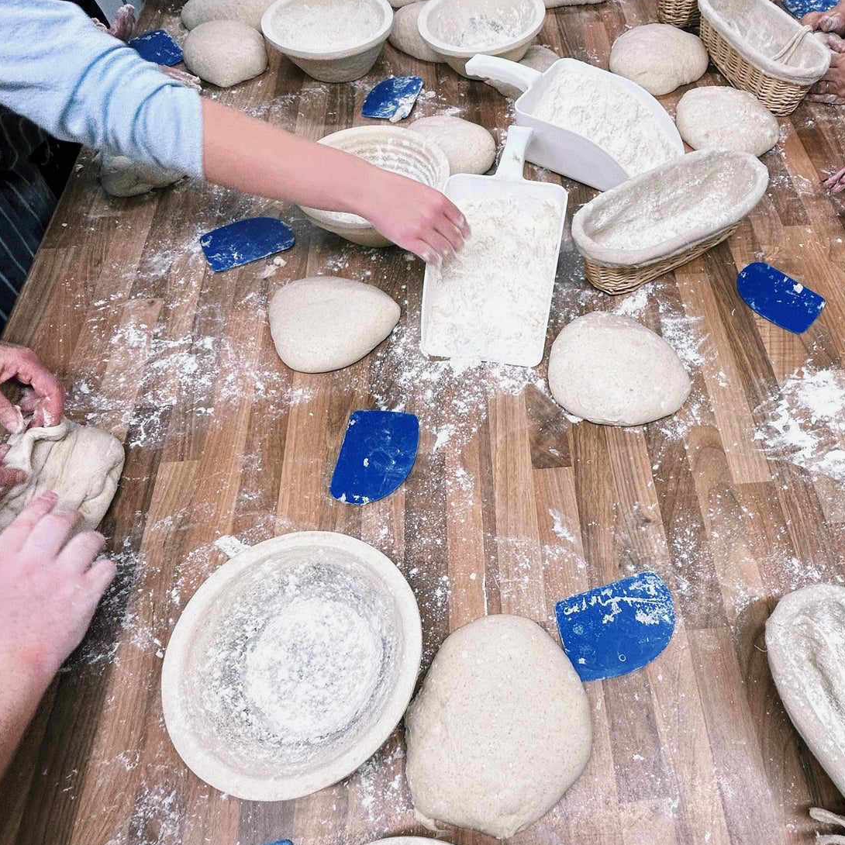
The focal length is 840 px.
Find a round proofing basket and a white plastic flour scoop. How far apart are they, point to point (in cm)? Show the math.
Round proofing basket: at (388, 159), depth ≈ 93.8 cm
White plastic flour scoop: at (498, 265), depth ≈ 88.7 cm
Offset across the image ≈ 17.8 cm
Depth offset = 93.8 - 88.7 = 5.1 cm
Total distance = √(offset across the image² + depth offset²) = √(17.8² + 5.1²) = 18.5 cm
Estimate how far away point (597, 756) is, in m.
0.66
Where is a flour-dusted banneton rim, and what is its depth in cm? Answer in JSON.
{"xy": [290, 666], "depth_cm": 67.7}
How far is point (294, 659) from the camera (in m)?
0.68
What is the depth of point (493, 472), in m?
0.79
